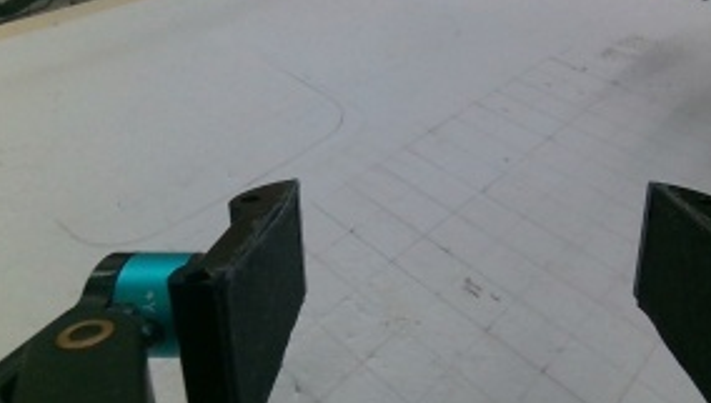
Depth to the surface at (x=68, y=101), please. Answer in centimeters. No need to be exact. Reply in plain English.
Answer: Looking through the camera, the surface at (x=68, y=101) is about 31 centimeters away.
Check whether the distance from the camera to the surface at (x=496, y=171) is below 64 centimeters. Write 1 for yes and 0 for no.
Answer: 1
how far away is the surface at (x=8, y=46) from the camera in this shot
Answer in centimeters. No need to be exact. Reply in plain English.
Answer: The depth of the surface at (x=8, y=46) is 36 centimeters.
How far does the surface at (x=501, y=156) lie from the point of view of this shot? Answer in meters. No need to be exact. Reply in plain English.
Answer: The z-distance from the camera to the surface at (x=501, y=156) is 0.27 meters.
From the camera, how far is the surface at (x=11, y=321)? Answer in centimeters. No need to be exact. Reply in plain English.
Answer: The camera sees the surface at (x=11, y=321) at a depth of 21 centimeters.
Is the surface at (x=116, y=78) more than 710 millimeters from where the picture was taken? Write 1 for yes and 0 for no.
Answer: 0
